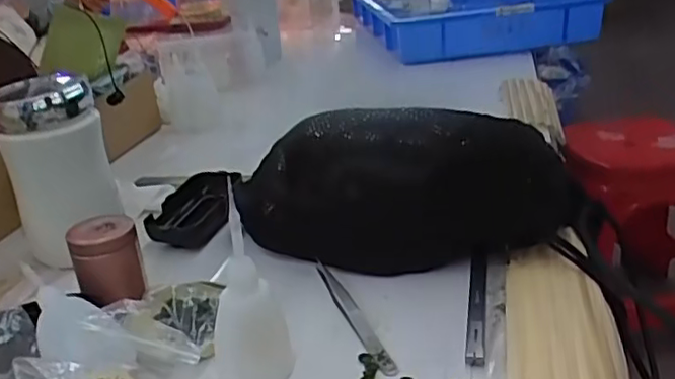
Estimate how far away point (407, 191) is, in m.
0.447
